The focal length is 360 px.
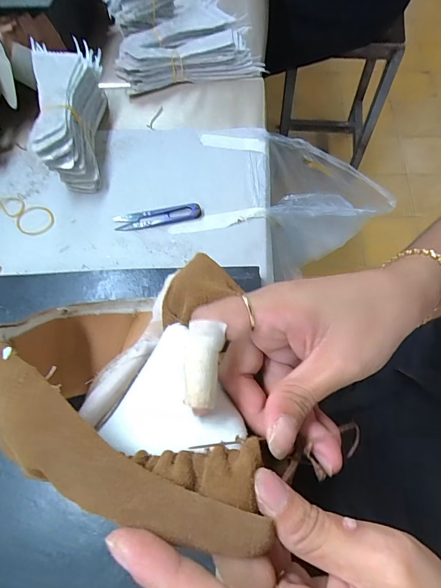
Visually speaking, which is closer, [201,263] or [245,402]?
[245,402]

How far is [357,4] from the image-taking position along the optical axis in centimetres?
78.4

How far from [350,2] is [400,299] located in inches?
35.03

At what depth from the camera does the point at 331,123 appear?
50.70 inches

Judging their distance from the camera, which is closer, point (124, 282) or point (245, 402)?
point (245, 402)

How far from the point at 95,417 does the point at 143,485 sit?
75mm

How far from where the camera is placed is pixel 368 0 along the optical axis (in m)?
0.78

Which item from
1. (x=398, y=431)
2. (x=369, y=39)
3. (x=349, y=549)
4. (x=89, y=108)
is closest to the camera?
(x=349, y=549)

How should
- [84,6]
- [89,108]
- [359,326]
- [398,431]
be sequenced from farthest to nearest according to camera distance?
[84,6], [89,108], [398,431], [359,326]

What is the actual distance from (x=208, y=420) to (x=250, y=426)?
0.083ft

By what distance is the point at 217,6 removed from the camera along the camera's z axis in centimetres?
54.8

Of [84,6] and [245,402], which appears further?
[84,6]

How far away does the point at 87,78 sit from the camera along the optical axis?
0.46 metres

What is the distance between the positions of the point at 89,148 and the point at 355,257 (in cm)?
95.8

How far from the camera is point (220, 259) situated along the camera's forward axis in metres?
0.41

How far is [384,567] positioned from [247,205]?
1.183 ft

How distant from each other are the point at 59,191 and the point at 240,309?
1.260 ft

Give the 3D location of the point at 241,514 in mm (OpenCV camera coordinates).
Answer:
(8, 83, 136)

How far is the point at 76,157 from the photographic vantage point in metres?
0.41

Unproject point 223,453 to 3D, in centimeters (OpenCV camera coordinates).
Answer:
(0.1, 6.8, 15.2)

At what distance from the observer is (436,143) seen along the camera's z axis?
1384 mm

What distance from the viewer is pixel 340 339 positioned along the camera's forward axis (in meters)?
0.17

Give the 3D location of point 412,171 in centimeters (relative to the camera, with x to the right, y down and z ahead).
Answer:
(70.4, -45.0, 131.9)
